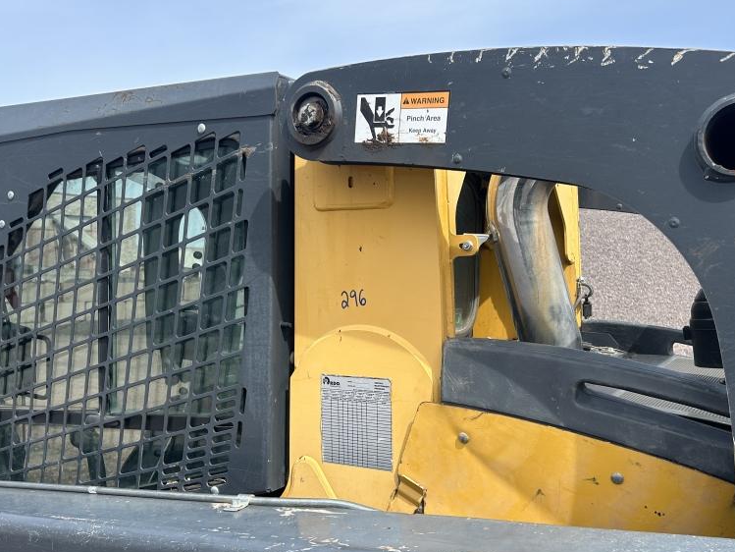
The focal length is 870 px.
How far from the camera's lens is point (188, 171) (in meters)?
2.26

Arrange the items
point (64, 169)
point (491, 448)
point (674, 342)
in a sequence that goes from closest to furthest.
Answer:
point (491, 448) → point (64, 169) → point (674, 342)

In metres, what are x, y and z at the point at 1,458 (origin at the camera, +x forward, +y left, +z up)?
(2.48, 1.04, -0.52)

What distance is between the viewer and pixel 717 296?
1536 millimetres

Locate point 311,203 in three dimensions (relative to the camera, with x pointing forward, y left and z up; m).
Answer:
(2.18, 0.14, 0.18)

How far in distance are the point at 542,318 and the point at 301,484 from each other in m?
0.73

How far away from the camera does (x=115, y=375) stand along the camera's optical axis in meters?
2.31

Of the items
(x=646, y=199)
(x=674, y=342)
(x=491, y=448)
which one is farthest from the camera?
(x=674, y=342)

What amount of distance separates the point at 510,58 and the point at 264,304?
85 cm

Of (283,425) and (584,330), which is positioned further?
(584,330)

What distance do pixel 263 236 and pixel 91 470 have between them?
0.81 meters

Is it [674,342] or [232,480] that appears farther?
[674,342]

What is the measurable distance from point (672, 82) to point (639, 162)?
0.15m

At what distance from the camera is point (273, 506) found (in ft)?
5.80

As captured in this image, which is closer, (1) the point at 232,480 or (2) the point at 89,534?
(2) the point at 89,534

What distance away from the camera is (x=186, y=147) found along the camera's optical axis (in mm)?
2269

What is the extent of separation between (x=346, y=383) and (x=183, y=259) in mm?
526

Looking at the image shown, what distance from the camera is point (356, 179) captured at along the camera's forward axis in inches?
82.7

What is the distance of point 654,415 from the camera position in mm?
1797

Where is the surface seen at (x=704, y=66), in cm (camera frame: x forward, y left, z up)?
(156, -60, 37)

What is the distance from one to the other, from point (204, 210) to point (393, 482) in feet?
2.73

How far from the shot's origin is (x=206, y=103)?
7.39 ft

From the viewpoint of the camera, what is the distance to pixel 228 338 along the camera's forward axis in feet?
7.24
